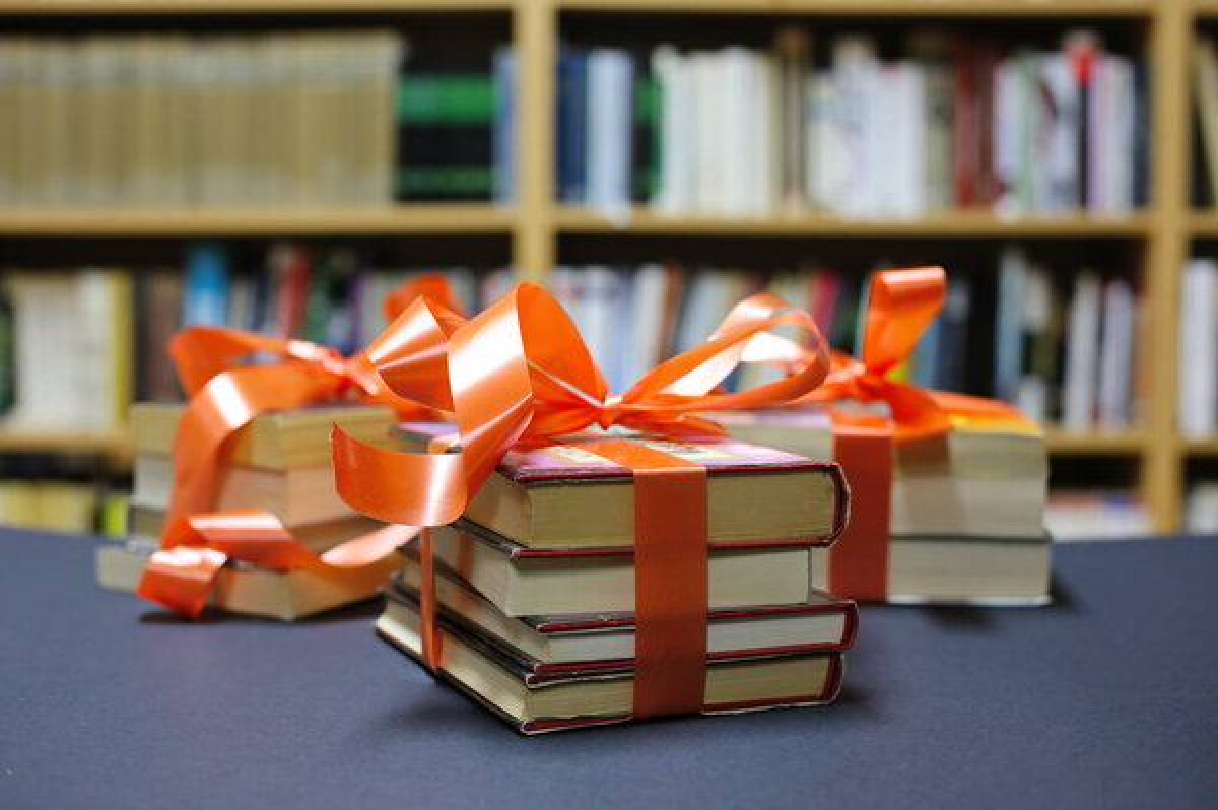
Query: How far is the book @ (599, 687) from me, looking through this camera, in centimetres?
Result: about 77.8cm
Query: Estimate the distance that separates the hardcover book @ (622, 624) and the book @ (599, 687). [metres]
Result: about 0.028m
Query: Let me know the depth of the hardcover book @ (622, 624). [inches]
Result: about 30.6in
